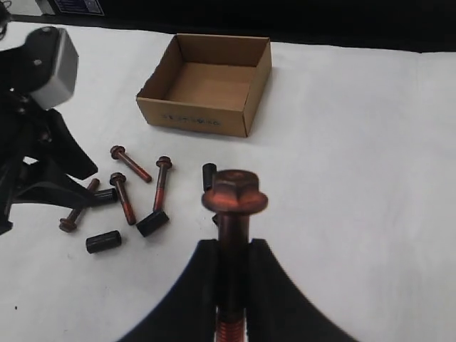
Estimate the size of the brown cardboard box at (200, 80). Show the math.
Actual size ≈ 16.3 cm
Opposite edges: (151, 74), (262, 88)
Apparent size = √((262 − 151)² + (88 − 74)²) = 112 px
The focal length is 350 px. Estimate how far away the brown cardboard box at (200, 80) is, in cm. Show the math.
Depth = focal length × actual size ÷ apparent size = 350 × 16.3 ÷ 112 = 50.9 cm
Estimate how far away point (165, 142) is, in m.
0.475
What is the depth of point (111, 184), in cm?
44.1
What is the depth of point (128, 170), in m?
0.456
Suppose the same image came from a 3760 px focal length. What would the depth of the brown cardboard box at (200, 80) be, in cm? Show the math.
Depth = focal length × actual size ÷ apparent size = 3760 × 16.3 ÷ 112 = 547.2 cm
